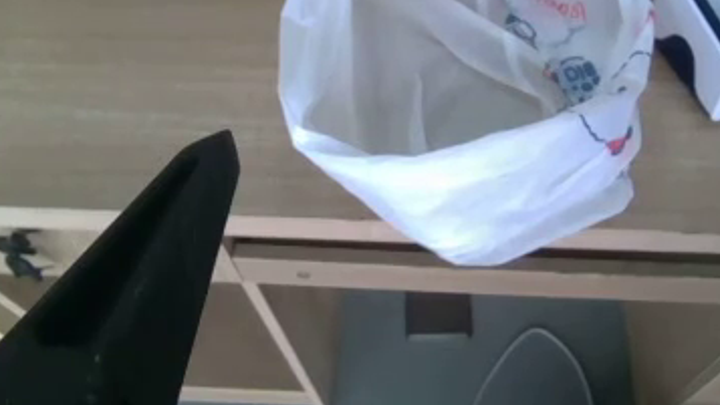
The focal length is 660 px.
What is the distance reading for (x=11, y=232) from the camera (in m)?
0.521

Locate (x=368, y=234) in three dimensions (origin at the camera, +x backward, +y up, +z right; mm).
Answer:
(-475, -23, 6)

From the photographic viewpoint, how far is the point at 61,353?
0.083 m

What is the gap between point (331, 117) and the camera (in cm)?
41.9

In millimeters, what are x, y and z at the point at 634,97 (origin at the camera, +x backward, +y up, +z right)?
(-405, 65, 171)

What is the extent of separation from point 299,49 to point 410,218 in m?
0.134

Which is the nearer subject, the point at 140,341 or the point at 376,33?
the point at 140,341

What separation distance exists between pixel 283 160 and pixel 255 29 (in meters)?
0.138

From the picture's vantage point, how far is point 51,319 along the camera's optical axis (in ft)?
0.293

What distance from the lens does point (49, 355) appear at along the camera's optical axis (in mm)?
83

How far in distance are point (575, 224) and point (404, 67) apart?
0.184 metres

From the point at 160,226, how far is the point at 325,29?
36.8 centimetres

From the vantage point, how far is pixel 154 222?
10.3 centimetres

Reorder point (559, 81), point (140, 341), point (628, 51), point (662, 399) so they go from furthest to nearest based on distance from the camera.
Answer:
point (662, 399), point (559, 81), point (628, 51), point (140, 341)

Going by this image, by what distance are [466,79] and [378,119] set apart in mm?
80

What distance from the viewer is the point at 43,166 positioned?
0.501 metres

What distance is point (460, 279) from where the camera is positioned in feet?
1.825

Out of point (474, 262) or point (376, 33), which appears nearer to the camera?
point (474, 262)

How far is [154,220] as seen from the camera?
103 millimetres

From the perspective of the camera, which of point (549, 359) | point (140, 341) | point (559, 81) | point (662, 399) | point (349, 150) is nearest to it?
point (140, 341)

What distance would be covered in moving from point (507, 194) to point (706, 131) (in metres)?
0.210

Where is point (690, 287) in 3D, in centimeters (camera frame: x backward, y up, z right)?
(-53.1, -7.0, 26.9)

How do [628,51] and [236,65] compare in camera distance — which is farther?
[236,65]
